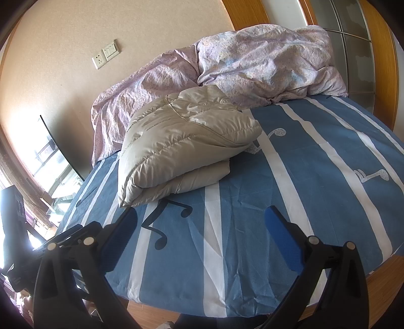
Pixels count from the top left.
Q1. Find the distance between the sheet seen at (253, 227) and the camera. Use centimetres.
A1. 20.1

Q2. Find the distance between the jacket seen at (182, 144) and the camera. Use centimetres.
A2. 25.0

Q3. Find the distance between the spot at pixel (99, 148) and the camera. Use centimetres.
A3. 62.8

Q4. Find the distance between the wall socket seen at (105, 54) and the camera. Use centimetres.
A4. 51.2

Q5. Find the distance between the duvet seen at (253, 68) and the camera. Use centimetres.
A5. 42.7

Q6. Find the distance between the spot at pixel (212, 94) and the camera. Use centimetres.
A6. 36.5

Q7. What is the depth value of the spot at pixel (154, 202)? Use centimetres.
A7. 31.3

